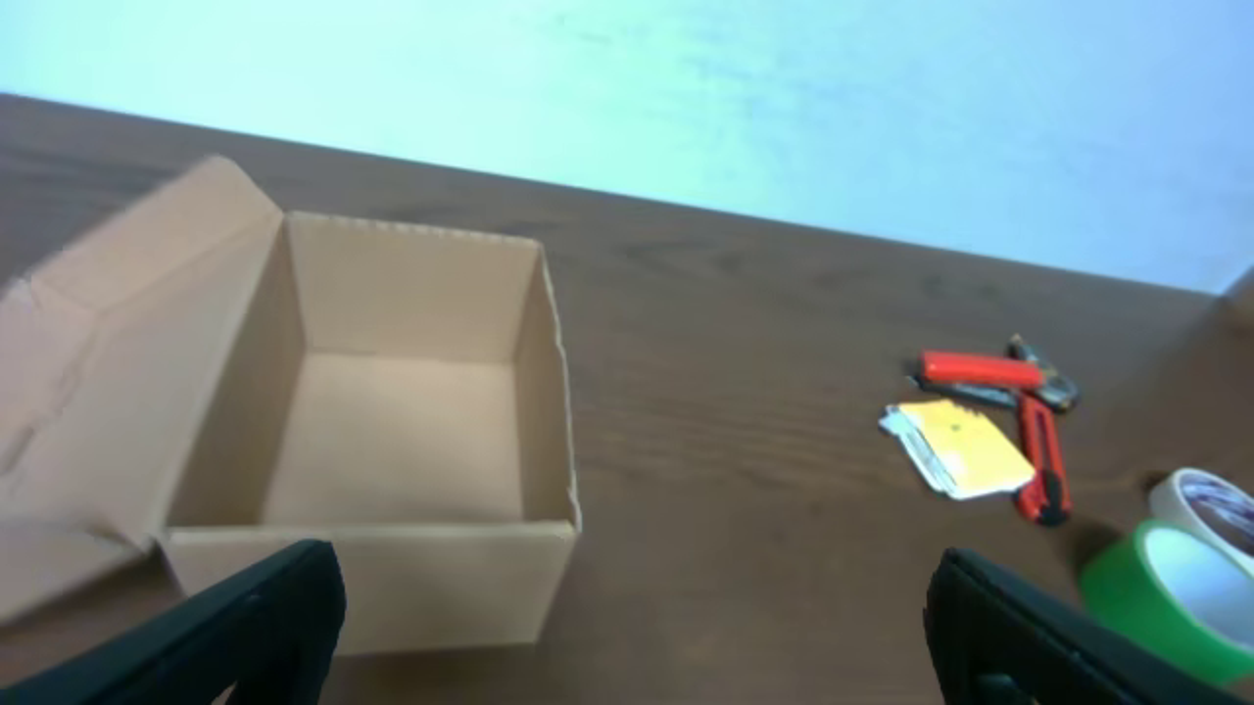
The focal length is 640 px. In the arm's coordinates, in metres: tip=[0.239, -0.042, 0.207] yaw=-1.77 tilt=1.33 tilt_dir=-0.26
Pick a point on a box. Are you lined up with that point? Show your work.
Box: pixel (285, 371)
Spot straight below the gripper: below the picture
Offset right in the picture ~ -0.143 m
Offset up in the picture ~ 0.201 m
Picture right, in the arm's axes = (cos(yaw), sin(yaw)) = (cos(-1.77), sin(-1.77)) = (-0.198, -0.980)
Picture up, in the arm's axes = (-sin(yaw), cos(yaw)) = (0.980, -0.198)
Move = offset right * picture right + offset up * picture up = -0.143 * (-0.198, -0.980) + 0.201 * (0.980, -0.198) = (0.225, 0.100) m
Goal = tip + move = (0.239, -0.042) + (0.225, 0.100) = (0.464, 0.058) m
Distance to move = sqrt(0.225**2 + 0.100**2) = 0.246 m
Lined up (within 0.02 m)? 0.246 >= 0.02, so no
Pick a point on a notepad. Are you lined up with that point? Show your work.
Notepad: pixel (968, 461)
Spot straight below the gripper: below the picture
Offset right in the picture ~ 0.305 m
Offset up in the picture ~ 0.247 m
Picture right, in the arm's axes = (cos(yaw), sin(yaw)) = (cos(-1.77), sin(-1.77)) = (-0.198, -0.980)
Picture up, in the arm's axes = (-sin(yaw), cos(yaw)) = (0.980, -0.198)
Move = offset right * picture right + offset up * picture up = 0.305 * (-0.198, -0.980) + 0.247 * (0.980, -0.198) = (0.182, -0.348) m
Goal = tip + move = (0.239, -0.042) + (0.182, -0.348) = (0.421, -0.390) m
Distance to move = sqrt(0.182**2 + (-0.348)**2) = 0.393 m
Lined up (within 0.02 m)? 0.393 >= 0.02, so no
